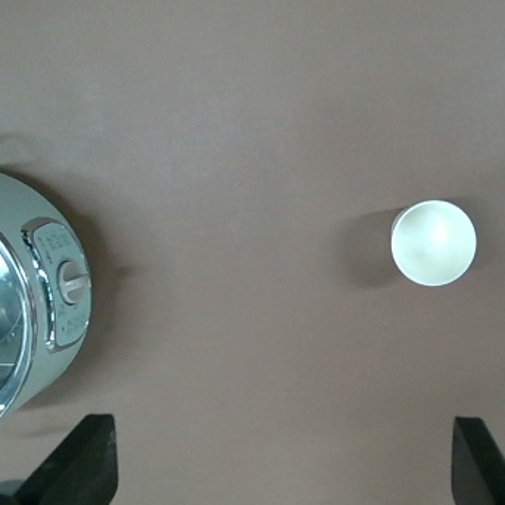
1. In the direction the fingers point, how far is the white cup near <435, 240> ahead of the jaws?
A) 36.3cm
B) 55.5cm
A) 36.3cm
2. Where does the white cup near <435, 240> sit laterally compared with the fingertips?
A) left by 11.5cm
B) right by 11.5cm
B) right by 11.5cm
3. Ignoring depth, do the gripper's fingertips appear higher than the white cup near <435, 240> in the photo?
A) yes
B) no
B) no
